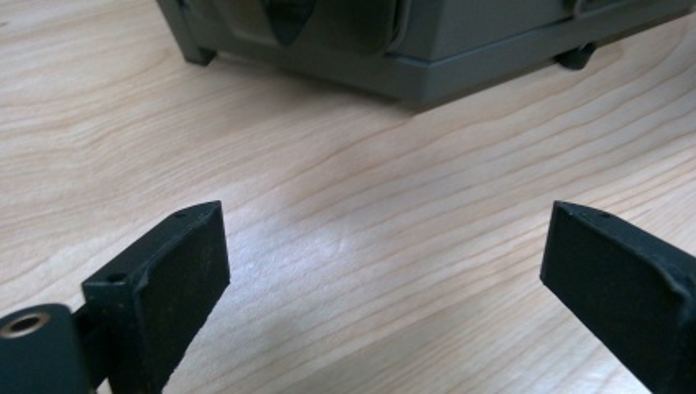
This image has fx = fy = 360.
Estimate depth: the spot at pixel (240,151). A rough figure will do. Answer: 16 centimeters
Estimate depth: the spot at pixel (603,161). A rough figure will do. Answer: 16 centimeters
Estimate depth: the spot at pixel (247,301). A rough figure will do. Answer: 13 centimeters
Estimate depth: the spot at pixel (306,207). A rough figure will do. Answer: 15 centimeters
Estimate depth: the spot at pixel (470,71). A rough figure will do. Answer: 16 centimeters
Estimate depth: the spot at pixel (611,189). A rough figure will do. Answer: 16 centimeters
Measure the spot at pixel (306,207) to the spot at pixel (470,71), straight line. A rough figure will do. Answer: 10 centimeters
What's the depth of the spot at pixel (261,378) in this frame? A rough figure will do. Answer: 12 centimeters
